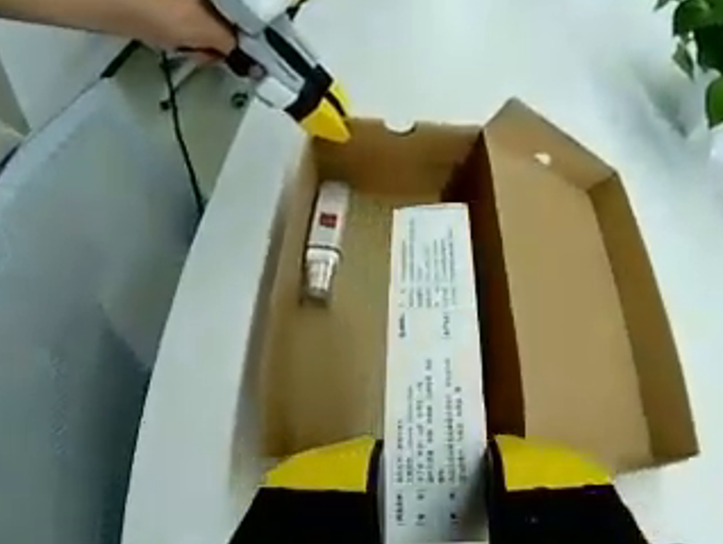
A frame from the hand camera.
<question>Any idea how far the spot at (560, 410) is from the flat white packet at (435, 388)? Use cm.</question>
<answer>19.1 cm</answer>
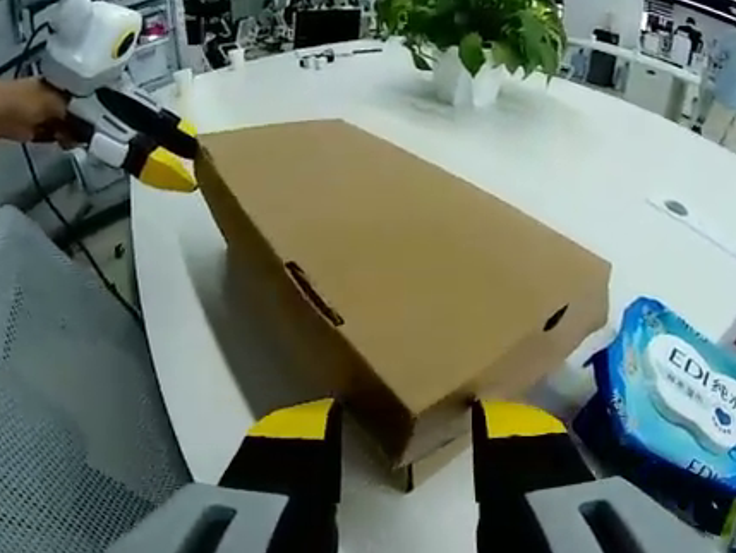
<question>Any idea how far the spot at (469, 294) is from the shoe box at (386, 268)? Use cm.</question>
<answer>3.4 cm</answer>
